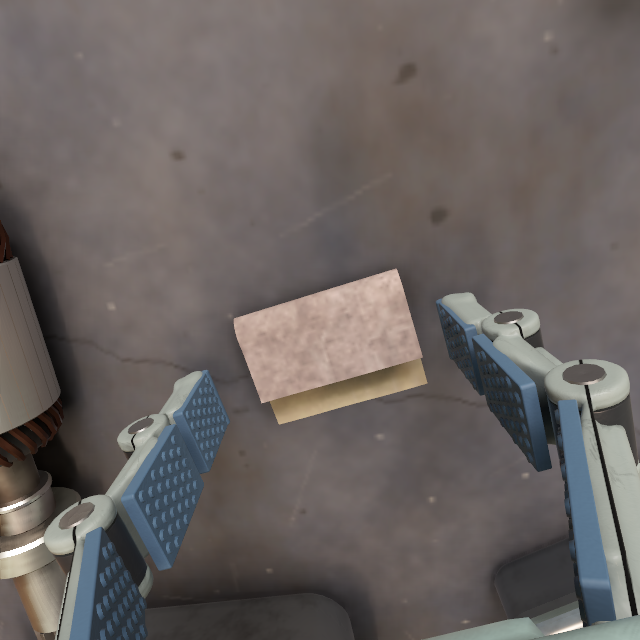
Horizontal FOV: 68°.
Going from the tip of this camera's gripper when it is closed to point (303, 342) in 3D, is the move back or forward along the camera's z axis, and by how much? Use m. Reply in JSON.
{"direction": "forward", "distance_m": 0.027}

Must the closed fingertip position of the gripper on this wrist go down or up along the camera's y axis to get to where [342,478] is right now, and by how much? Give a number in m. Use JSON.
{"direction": "down", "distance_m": 0.054}

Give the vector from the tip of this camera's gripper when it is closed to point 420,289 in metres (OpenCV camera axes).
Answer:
(0.039, -0.035, 0.030)

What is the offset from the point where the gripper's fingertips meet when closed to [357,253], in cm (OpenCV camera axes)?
(1.2, -4.9, 2.6)

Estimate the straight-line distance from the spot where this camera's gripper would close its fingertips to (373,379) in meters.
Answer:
0.05

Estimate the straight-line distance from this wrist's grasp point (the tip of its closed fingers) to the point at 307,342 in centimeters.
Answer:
3.1

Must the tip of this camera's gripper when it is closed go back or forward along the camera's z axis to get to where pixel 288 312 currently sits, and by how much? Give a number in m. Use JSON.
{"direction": "forward", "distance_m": 0.025}

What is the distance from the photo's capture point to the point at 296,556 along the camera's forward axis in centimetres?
24.5

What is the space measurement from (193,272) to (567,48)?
0.534ft

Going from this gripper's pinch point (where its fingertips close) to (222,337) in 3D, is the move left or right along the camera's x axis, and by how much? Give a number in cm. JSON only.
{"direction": "left", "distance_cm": 4.6}

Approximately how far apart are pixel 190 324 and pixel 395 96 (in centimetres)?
12.2

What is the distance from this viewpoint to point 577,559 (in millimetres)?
65

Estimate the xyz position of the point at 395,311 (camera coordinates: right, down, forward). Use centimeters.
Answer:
(3.0, -0.3, 19.1)

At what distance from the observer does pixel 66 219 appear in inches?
7.57

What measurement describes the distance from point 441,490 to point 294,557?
83mm

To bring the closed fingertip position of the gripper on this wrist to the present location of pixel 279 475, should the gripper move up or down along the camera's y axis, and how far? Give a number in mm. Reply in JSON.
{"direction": "down", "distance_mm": 53}

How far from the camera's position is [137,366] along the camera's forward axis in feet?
0.70

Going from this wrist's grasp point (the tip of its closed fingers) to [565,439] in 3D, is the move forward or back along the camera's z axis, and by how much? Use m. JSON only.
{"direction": "back", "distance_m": 0.082}

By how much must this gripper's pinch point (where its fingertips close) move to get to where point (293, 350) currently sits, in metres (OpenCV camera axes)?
(-0.014, -0.009, 0.028)

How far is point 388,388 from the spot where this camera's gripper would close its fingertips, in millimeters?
53
